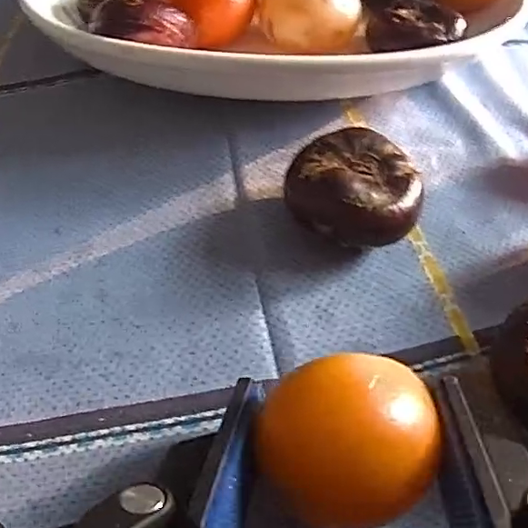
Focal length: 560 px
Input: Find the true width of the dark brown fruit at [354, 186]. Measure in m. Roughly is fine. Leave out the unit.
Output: 0.04
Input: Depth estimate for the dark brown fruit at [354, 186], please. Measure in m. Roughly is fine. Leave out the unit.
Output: 0.16
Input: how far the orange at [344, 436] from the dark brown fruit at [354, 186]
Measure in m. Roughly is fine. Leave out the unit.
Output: 0.08
